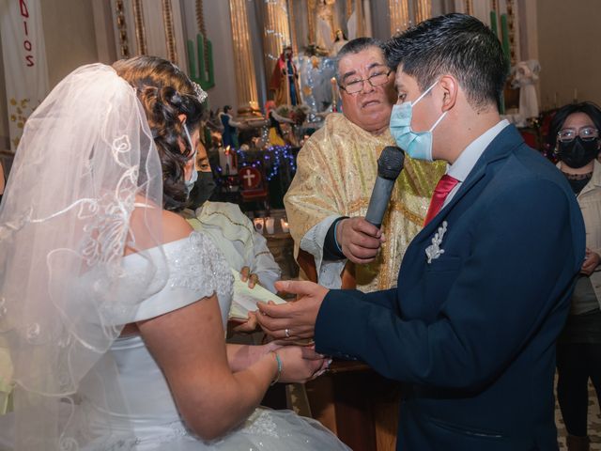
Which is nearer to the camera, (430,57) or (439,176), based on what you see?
(430,57)

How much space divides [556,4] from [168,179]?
9.83 metres

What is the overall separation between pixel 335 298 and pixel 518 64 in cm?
906

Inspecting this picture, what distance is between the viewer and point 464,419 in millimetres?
1477

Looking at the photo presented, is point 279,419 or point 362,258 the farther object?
point 362,258

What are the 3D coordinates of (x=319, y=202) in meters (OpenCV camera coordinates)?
(0.08, -0.10, 2.68)

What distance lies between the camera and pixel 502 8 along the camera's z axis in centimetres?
1019

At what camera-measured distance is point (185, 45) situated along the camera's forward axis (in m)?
9.73

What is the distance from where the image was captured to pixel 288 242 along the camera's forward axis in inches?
230

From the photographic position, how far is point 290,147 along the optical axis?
8219 millimetres

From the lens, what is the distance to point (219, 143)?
8805 millimetres

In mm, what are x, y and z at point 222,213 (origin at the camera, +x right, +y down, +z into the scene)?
(-457, -68, 3578)

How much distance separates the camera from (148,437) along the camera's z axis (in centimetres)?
150

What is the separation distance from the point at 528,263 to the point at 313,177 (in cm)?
158

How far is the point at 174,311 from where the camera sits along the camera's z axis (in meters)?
1.32

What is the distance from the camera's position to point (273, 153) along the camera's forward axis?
7918mm

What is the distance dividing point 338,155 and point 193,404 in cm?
168

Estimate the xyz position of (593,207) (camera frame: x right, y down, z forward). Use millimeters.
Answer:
(1437, -90, 3010)

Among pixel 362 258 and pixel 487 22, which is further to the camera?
pixel 487 22

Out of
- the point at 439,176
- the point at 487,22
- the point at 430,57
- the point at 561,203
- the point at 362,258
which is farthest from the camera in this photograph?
the point at 487,22

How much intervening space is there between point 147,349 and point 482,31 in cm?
112

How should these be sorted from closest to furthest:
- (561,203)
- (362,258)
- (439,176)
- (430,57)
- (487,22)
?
(561,203)
(430,57)
(362,258)
(439,176)
(487,22)

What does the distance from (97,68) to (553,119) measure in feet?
8.20
